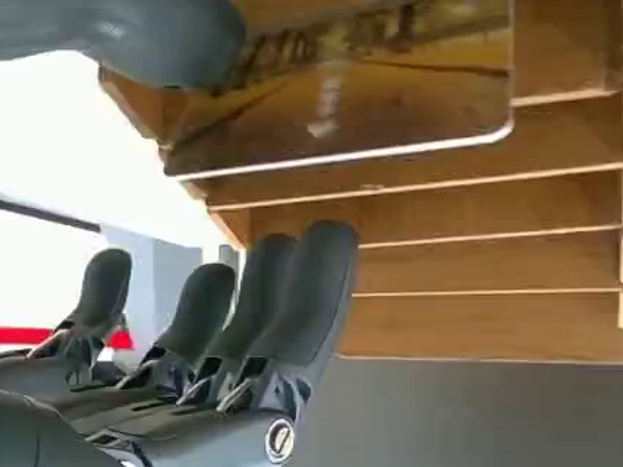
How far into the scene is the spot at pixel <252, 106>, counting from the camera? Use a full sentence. The distance from the camera to the spot at pixel <252, 106> comes out to 10.9 cm.
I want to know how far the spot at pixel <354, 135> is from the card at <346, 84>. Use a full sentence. The distance of the spot at pixel <354, 135> from the card at <346, 84> is about 1.2 cm.
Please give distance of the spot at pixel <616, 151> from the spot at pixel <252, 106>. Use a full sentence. As the crow flies, the spot at pixel <616, 151> to the spot at pixel <252, 106> is 7.9 cm.
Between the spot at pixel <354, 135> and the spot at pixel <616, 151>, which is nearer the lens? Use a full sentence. Depth-wise, of the spot at pixel <616, 151> and the spot at pixel <354, 135>, the nearer is the spot at pixel <354, 135>.
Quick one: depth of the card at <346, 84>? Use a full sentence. In this image, the depth of the card at <346, 84> is roughly 10.5 cm.
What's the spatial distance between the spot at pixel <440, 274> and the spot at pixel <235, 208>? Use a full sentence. The real-world distance between the spot at pixel <440, 274> and the spot at pixel <235, 208> is approximately 6.6 cm.
